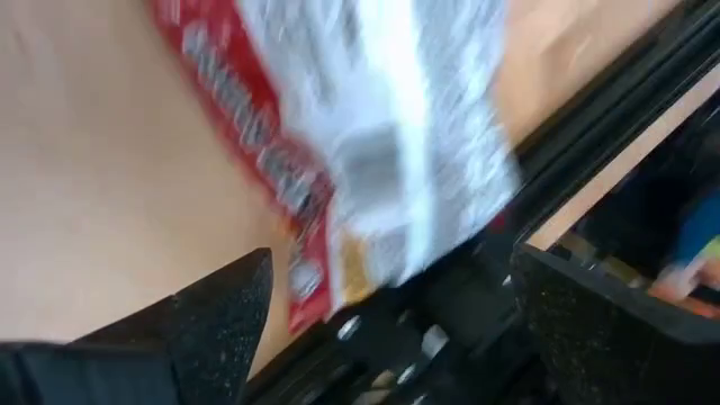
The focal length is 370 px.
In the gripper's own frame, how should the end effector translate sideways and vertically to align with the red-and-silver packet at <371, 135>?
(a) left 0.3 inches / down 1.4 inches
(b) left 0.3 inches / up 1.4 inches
(b) left 0.3 inches / up 1.4 inches
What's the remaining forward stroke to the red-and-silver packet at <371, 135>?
0.8 inches.
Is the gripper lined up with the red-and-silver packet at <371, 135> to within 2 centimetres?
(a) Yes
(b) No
(b) No
